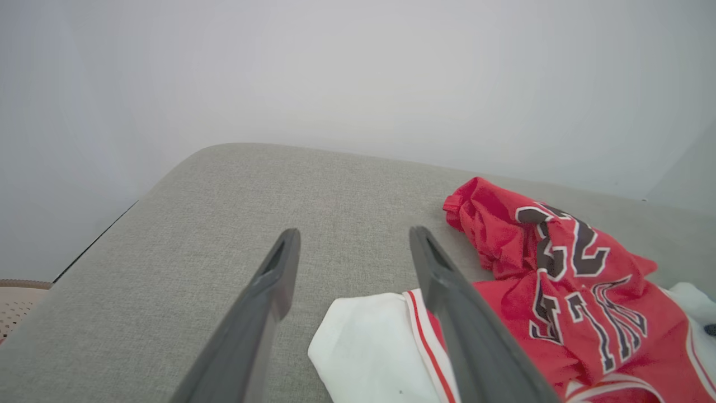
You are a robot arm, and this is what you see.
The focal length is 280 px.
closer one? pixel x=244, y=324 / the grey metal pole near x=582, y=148 can't see any grey metal pole
